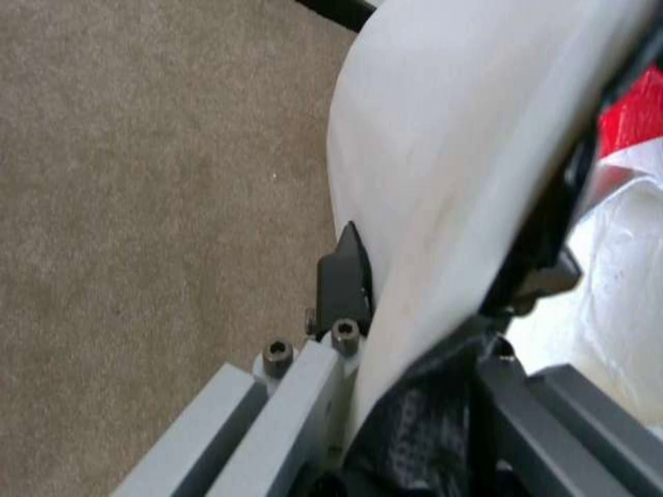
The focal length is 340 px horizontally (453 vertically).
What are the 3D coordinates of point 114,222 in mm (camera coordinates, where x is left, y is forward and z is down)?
(247, 384, -22)

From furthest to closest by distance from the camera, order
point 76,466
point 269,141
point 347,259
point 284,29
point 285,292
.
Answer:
1. point 284,29
2. point 269,141
3. point 285,292
4. point 76,466
5. point 347,259

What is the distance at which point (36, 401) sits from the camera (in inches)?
12.41

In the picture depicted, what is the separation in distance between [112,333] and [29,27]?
0.288 m

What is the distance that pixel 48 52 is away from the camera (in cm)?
39.2

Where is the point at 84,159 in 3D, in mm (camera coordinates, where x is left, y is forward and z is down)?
(283, 384, -76)

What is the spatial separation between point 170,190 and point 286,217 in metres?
0.157

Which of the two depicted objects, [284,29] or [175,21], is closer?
[175,21]

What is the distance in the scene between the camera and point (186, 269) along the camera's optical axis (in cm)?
41.0

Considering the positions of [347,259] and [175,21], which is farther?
[175,21]

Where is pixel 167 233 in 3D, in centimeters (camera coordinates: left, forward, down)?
(19.9, 41.0, -1.3)

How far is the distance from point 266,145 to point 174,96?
134 mm

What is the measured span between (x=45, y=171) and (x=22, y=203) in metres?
0.034

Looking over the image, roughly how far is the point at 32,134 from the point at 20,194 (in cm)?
5.5

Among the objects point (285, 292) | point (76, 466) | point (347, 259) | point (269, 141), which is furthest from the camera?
point (269, 141)

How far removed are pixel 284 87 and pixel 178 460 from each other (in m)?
0.546

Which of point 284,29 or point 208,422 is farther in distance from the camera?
point 284,29

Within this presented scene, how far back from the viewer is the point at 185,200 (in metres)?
0.431

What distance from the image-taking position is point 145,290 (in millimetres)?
383

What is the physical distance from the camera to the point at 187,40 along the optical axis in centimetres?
48.7

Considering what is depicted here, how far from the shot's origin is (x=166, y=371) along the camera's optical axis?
0.374 m

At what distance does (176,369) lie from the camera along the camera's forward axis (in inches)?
14.94

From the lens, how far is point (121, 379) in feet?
1.155
